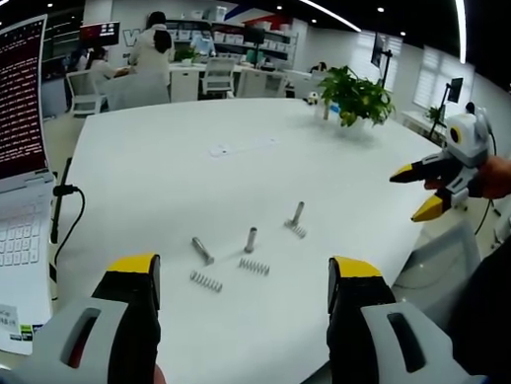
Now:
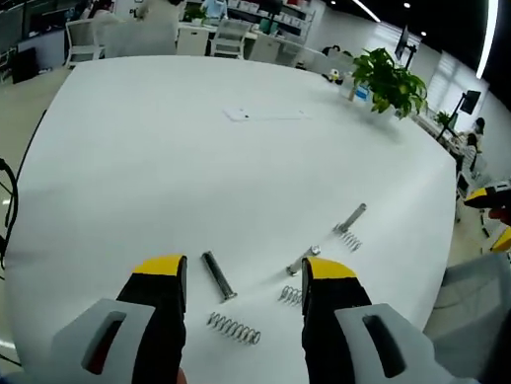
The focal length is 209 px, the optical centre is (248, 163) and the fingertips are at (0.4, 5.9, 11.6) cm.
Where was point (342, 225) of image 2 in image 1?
[292, 220]
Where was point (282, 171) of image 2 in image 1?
[251, 188]
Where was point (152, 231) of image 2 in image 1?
[159, 230]
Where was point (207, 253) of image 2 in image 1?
[194, 238]
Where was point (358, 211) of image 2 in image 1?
[300, 209]
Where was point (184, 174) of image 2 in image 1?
[180, 196]
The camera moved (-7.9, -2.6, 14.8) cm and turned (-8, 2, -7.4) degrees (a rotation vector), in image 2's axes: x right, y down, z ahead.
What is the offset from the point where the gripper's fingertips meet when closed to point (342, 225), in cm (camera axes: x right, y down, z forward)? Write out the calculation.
Match in image 1: (292, 220)
Lens distortion: too large to triangulate
Depth ≈ 28.9 cm
Right of the camera ≈ 14.6 cm
Down from the camera ≈ 9.6 cm
Offset = (right, down, depth) - fingertips = (14.6, 9.6, 28.9) - (0.4, 5.9, 11.6) = (14.2, 3.7, 17.3) cm
If I closed now, would that point be between the fingertips? no
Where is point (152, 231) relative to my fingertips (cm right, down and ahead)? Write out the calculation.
Match in image 1: (159, 230)
Lens distortion: significant, but it mostly cancels in the depth
Corrected for the turn = (159, 230) rotated by (8, -2, 7.4) degrees = (147, 188)
Shift in y = 188 - 231 = -43 px
Pixels from centre = 188 - 163 = 25 px
Depth = (focal length × move down - pixels from centre × move ahead) / shift = (209 × (-2.6) - 25 × 14.8) / (-43) = (-543.4 - 370) / (-43) = -913.4 / (-43) = 21.2 cm
Right of the camera ≈ -10.9 cm
Down from the camera ≈ 7.8 cm
Offset = (right, down, depth) - fingertips = (-10.9, 7.8, 21.2) - (0.4, 5.9, 11.6) = (-11.3, 1.9, 9.6) cm
If I closed now, would that point be between the fingertips? no
